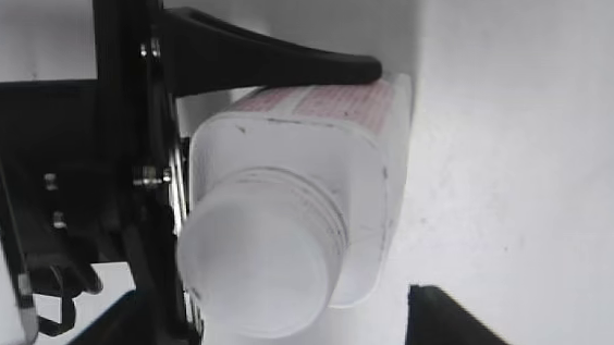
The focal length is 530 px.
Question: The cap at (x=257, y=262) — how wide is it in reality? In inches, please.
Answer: 1.5 in

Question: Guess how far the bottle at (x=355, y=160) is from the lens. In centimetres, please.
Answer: 13.3 cm

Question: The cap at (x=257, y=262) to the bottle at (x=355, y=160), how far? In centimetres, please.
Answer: 3.7 cm

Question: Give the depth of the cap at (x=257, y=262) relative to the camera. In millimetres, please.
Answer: 120 mm

